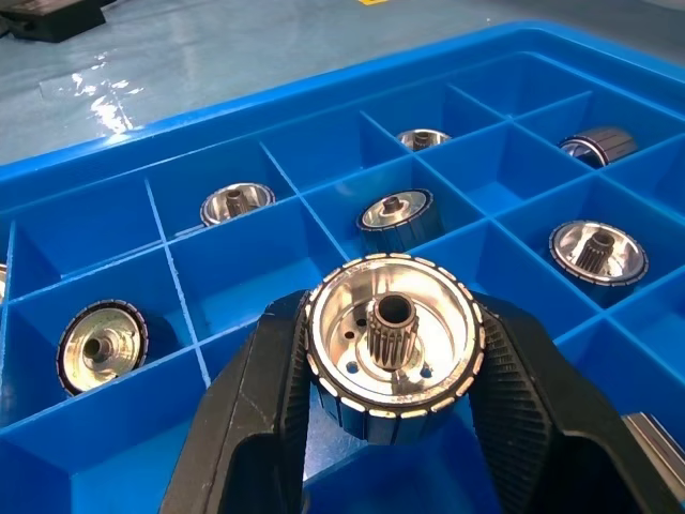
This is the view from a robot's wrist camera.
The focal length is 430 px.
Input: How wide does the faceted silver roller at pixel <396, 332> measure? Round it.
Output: 3 centimetres.
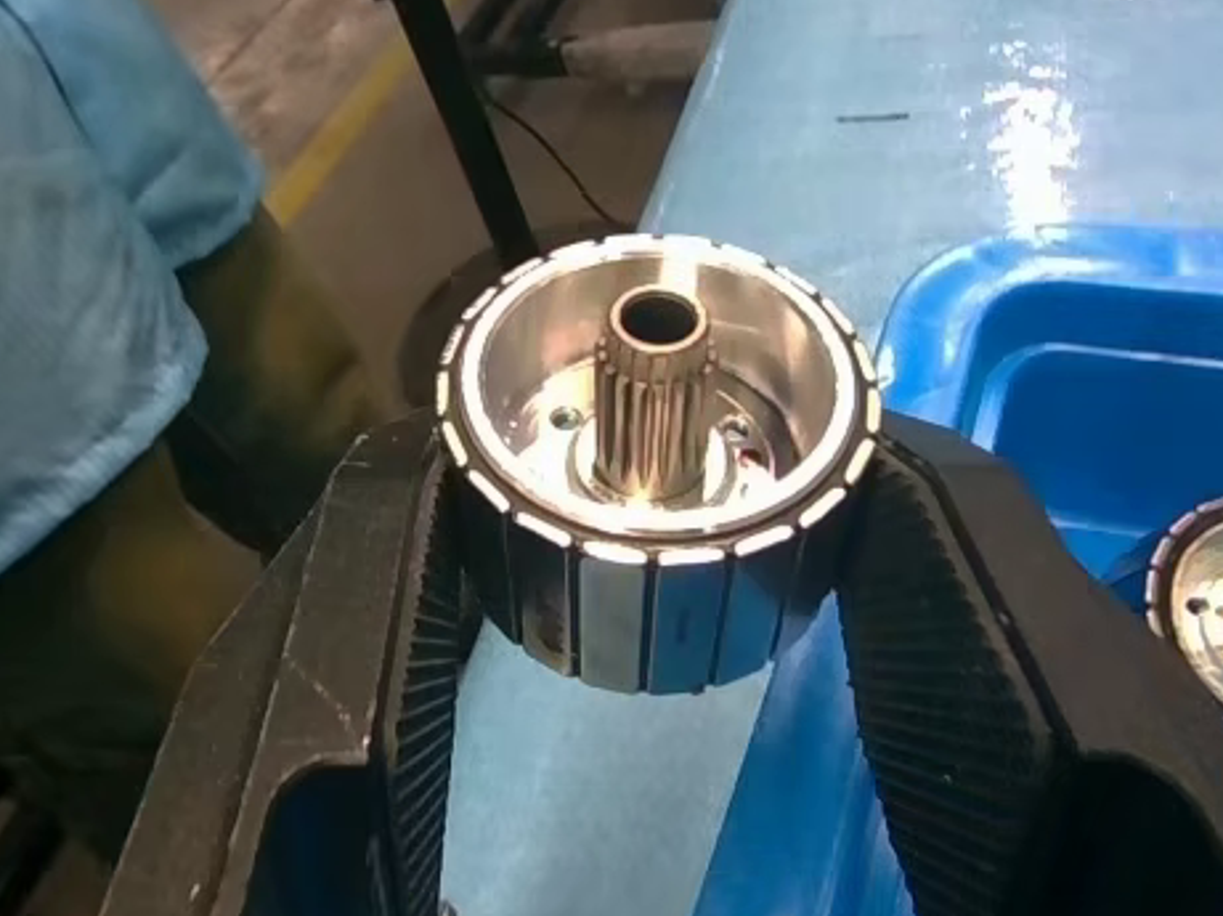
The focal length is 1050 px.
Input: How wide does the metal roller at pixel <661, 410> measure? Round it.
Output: 3 centimetres.
